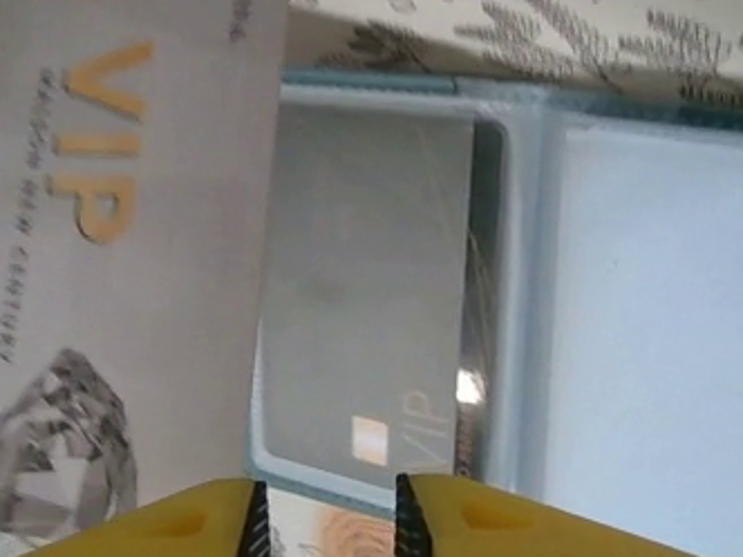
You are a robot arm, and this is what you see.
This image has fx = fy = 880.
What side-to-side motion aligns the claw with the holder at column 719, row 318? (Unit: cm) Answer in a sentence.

The horizontal offset in the image from the tool tip to the holder at column 719, row 318 is 6.5 cm right.

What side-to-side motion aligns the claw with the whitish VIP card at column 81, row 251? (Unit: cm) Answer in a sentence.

The horizontal offset in the image from the tool tip to the whitish VIP card at column 81, row 251 is 3.2 cm left.

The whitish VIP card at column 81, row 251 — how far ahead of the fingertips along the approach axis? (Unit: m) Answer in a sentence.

Moving straight along its axis, the tool tip reaches the level of the whitish VIP card at column 81, row 251 after 0.029 m.

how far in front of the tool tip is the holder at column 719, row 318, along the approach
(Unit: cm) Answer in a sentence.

The forward offset of the holder at column 719, row 318 from the gripper's fingertips along the tool axis is 5.1 cm.

